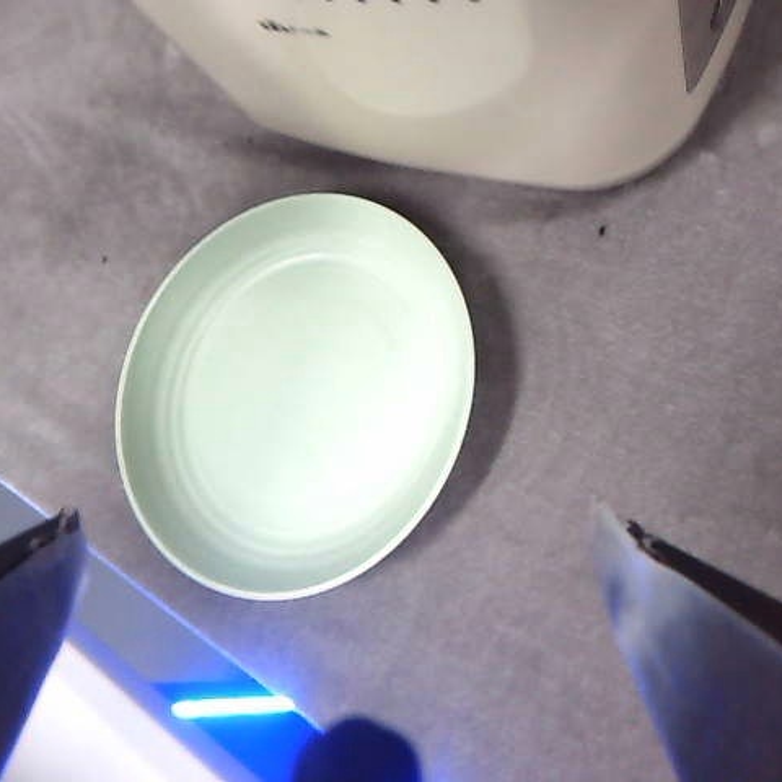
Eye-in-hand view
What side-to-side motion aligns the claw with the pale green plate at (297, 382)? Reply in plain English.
Roughly 24 mm left.
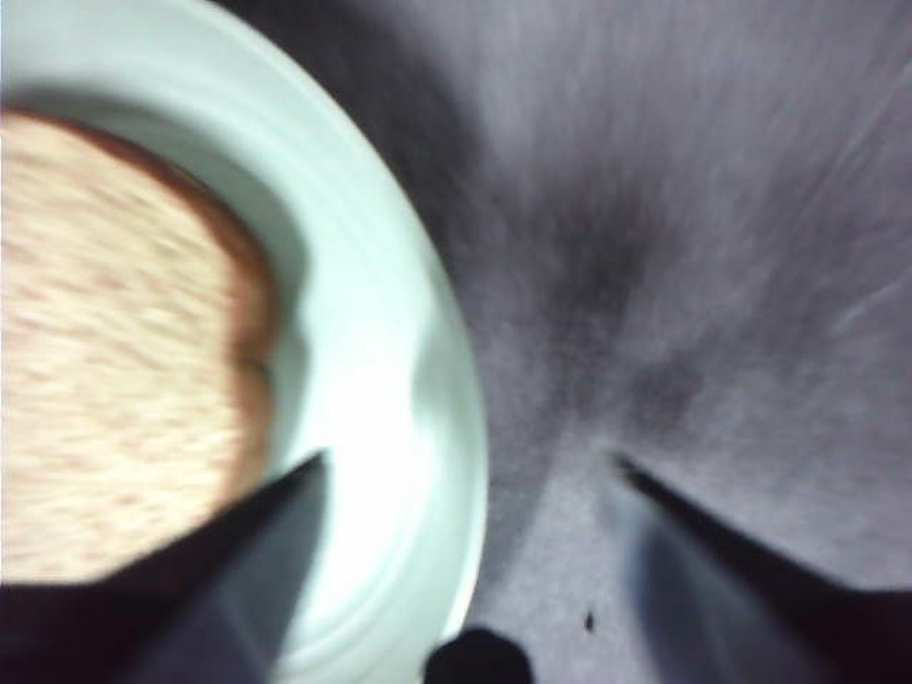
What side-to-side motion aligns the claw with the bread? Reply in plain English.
Roughly 76 mm left.
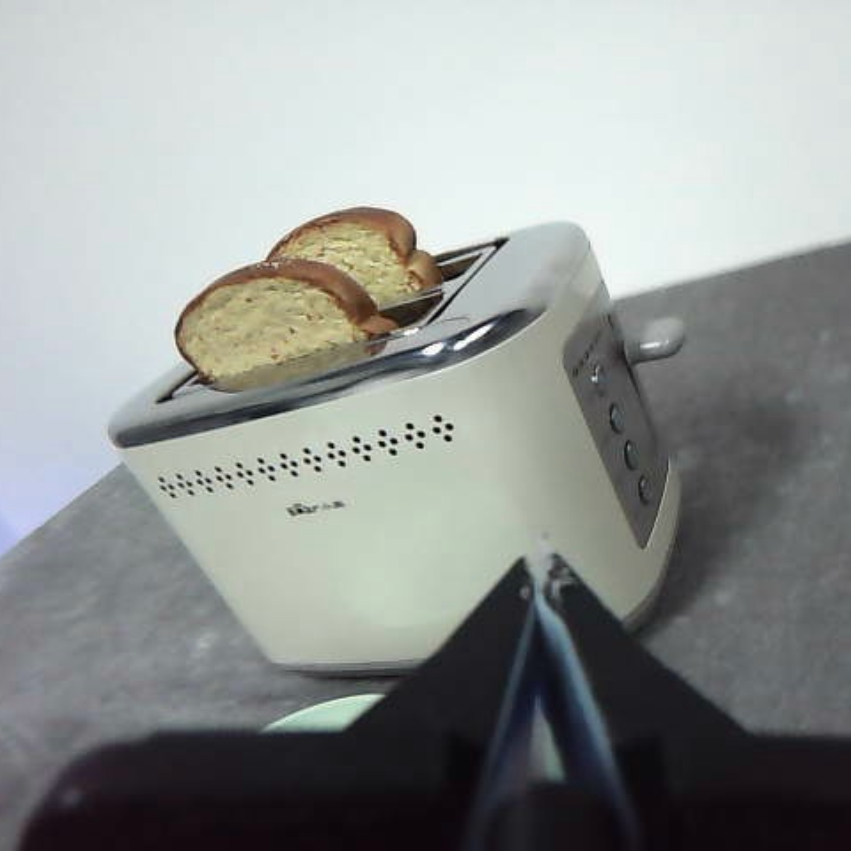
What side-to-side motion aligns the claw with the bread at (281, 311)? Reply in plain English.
Roughly 113 mm left.
